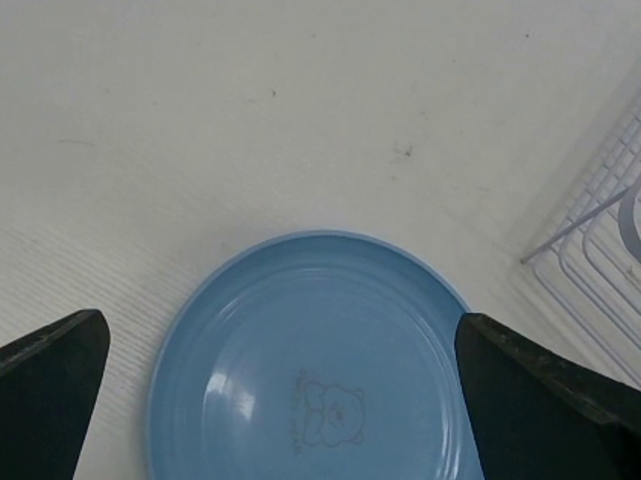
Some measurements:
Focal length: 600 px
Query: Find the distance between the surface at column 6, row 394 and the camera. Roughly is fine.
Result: 99 mm
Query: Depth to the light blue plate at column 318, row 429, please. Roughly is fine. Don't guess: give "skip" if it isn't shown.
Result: 311 mm
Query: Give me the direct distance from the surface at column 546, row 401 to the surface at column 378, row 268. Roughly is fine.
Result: 244 mm
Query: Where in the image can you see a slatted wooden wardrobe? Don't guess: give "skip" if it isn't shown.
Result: skip
